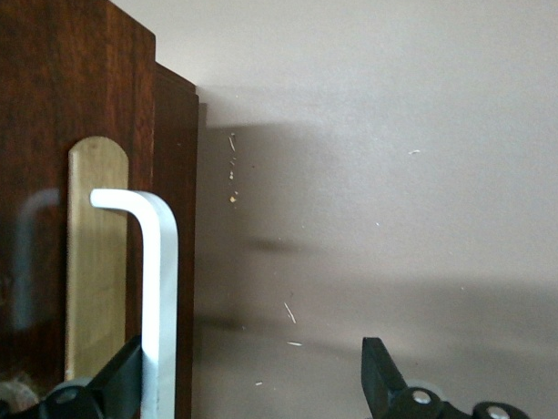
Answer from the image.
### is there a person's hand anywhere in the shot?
no, there's no hand in view.

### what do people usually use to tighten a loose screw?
a screwdriver

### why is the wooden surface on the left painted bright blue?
it isn't blue, it's a dark reddish brown.

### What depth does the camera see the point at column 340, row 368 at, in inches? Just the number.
10.3

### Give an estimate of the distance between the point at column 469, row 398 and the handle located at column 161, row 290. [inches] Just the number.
8.7

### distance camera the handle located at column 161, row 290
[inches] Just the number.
5.3

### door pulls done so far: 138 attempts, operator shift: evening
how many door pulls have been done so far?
138 attempts have been done so far.

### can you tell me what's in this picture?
a dark brown wooden surface with a pale curved handle on a tan backing plate stands beside a plain light wall with small marks, and black gripper fingers poke in at the bottom.

